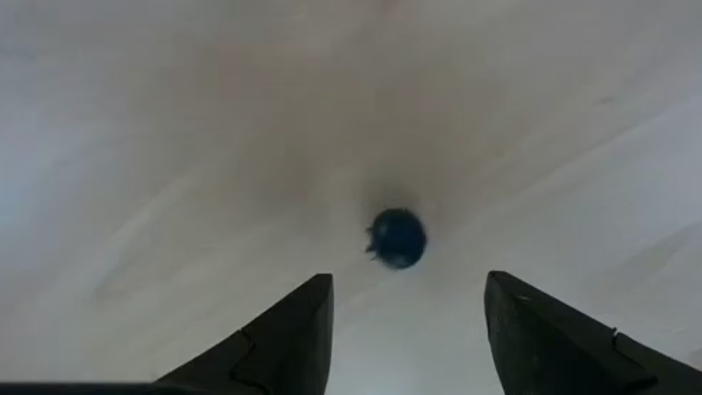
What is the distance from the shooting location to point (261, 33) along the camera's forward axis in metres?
0.098

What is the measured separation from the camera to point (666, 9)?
0.344 ft

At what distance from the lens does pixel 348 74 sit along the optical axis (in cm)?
10.4

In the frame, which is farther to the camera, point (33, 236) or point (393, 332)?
point (393, 332)

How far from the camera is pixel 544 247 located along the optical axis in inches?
5.11

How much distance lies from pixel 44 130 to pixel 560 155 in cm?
12.3

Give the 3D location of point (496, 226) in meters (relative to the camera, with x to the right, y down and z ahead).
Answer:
(0.040, 0.008, 0.125)

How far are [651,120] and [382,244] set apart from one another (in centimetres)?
7.6

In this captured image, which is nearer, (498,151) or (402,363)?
(498,151)

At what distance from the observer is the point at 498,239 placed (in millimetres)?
127

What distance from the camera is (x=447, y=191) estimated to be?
0.119 metres

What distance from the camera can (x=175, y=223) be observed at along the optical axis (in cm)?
11.4

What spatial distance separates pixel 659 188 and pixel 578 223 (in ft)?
0.077

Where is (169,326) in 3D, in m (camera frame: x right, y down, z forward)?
(-0.051, 0.036, 0.127)

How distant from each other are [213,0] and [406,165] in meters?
0.057

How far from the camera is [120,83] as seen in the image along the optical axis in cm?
9.9

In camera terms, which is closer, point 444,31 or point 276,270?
point 444,31

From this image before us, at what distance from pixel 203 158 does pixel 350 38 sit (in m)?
0.044

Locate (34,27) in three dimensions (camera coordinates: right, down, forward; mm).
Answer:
(-64, -34, 93)

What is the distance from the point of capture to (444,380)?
0.148 m

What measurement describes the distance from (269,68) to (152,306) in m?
0.072
